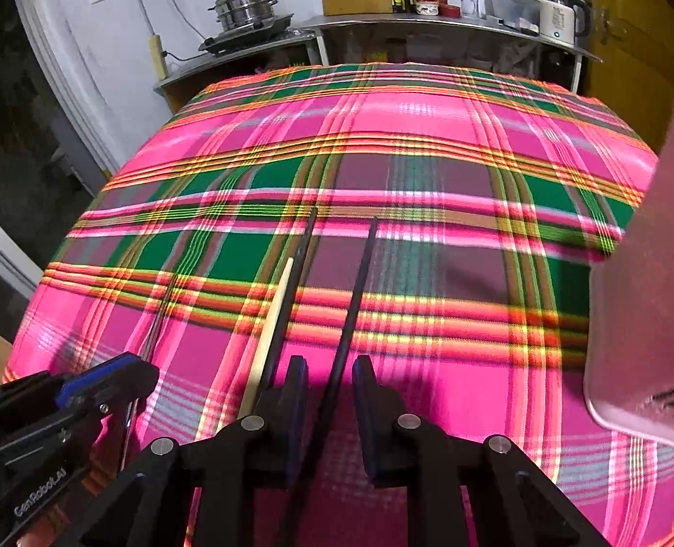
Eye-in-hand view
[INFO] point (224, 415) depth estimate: 12 cm
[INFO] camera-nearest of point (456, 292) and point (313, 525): point (313, 525)
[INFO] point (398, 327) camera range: 13 cm
